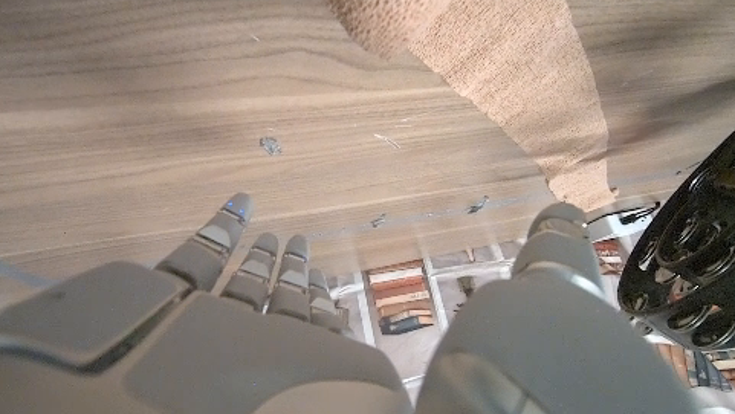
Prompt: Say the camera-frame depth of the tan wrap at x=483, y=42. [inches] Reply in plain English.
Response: The tan wrap at x=483, y=42 sits about 9.0 inches away.

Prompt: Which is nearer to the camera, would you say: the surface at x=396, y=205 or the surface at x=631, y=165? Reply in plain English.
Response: The surface at x=396, y=205, I think.

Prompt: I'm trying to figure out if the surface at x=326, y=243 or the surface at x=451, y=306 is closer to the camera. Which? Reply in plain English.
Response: That's the surface at x=326, y=243.

